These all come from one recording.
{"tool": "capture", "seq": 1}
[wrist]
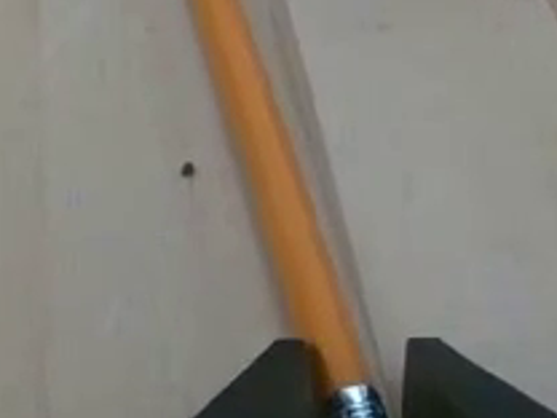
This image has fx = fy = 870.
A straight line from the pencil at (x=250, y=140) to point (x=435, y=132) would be 3 centimeters long.
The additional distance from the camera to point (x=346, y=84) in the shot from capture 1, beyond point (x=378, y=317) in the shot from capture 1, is 2 centimeters.
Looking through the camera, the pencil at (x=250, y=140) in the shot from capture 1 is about 13 centimeters away.
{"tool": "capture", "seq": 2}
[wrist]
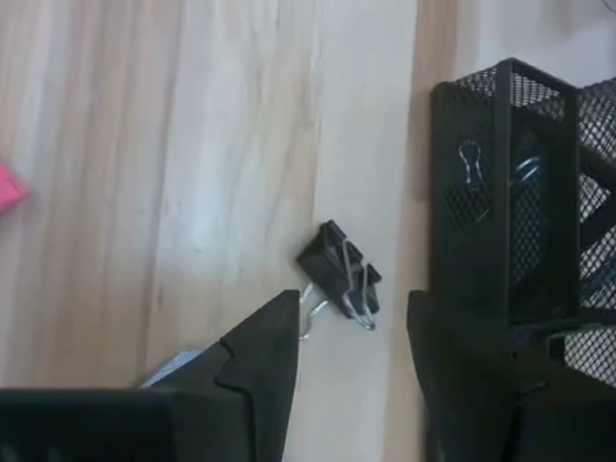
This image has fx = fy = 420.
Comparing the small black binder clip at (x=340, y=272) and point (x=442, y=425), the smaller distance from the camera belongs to point (x=442, y=425).
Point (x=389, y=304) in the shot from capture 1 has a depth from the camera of 12 centimeters.
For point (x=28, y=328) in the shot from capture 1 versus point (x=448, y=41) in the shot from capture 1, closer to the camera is point (x=28, y=328) in the shot from capture 1.
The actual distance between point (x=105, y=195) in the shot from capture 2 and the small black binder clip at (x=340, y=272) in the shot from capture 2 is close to 8 centimeters.
